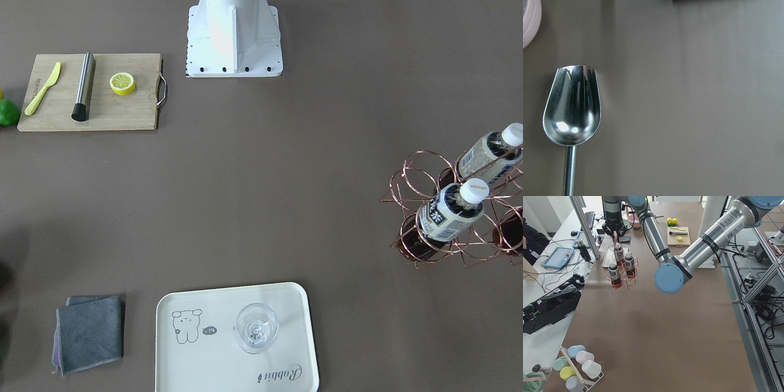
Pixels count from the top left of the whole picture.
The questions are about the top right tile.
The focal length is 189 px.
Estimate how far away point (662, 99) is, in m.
0.375
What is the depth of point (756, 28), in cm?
38.8
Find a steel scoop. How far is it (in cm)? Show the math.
Position in the image: (571, 108)
Edge pixels: (543, 123), (592, 135)
Size in pixels = sqrt((592 - 543)**2 + (135 - 123)**2) = 50 px
True size ~ 8.6 cm
Distance = focal length * true size / size in pixels = 189 * 8.6 / 50 = 32.5 cm
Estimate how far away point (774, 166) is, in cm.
38.4
